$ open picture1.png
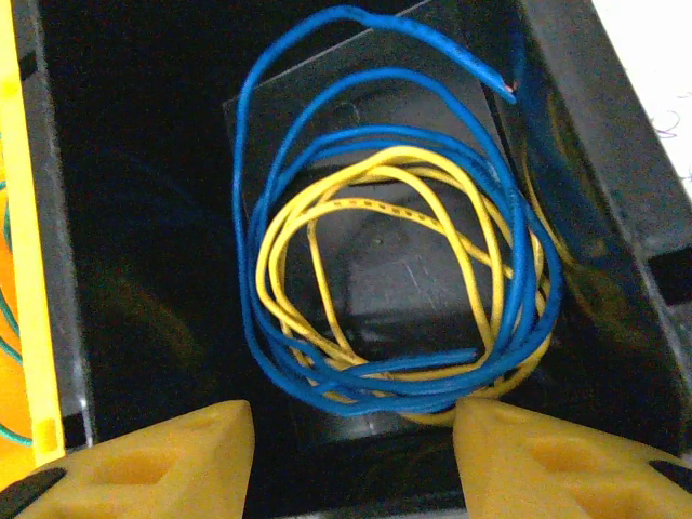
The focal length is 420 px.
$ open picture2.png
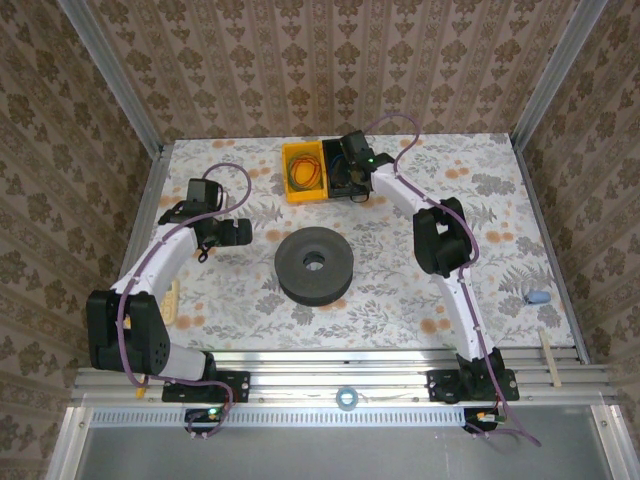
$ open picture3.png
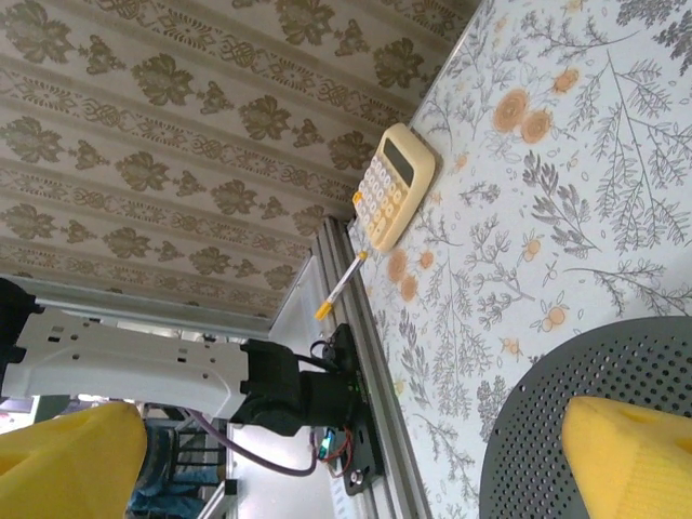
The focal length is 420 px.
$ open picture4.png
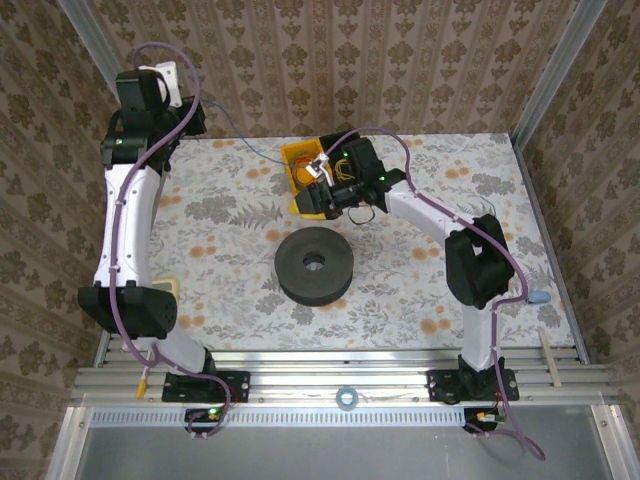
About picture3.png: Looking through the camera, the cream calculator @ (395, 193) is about 0.485 metres away.
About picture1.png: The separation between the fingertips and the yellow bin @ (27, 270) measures 0.084 metres.
